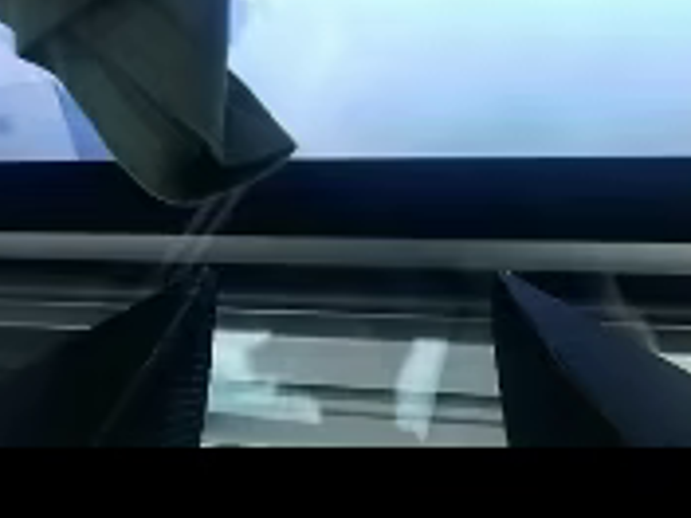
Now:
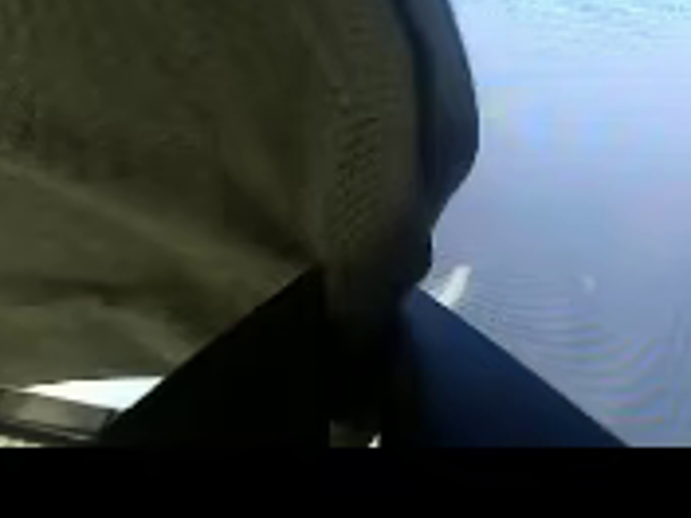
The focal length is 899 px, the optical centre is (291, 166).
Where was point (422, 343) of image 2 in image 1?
on the gripper
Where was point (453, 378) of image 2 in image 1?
on the gripper
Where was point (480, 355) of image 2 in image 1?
on the gripper
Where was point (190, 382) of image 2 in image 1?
on the gripper
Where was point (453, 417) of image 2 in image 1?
on the gripper
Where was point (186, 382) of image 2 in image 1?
on the gripper
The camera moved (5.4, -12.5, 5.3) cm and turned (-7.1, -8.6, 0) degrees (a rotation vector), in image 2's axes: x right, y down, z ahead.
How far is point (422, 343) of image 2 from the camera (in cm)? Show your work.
Match in image 1: it moves with the camera, so can't triangulate
Depth by eye ≈ 12.9 cm
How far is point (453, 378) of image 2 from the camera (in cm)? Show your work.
Match in image 1: it moves with the camera, so can't triangulate
Depth by eye ≈ 11.7 cm
